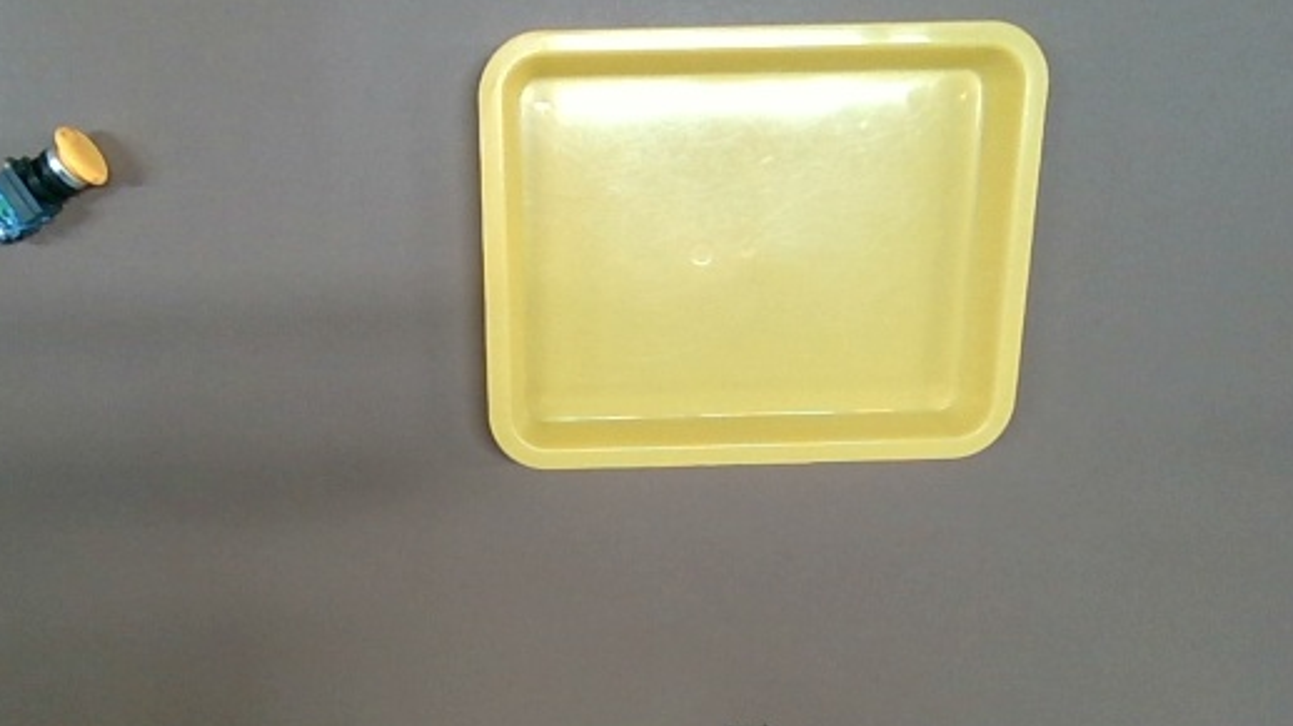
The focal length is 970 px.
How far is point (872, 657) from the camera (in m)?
0.678
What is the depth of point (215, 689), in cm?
68.5
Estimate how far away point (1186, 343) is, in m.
0.623
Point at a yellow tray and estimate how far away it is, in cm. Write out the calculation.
Location: (762, 245)
Edges: (482, 252), (1031, 239)
Apparent span = sqrt((1031 - 482)**2 + (252 - 239)**2) = 549 px
True span ~ 33.3 cm
Distance from the camera = focal length * true span / apparent span = 970 * 33.3 / 549 = 58.8 cm
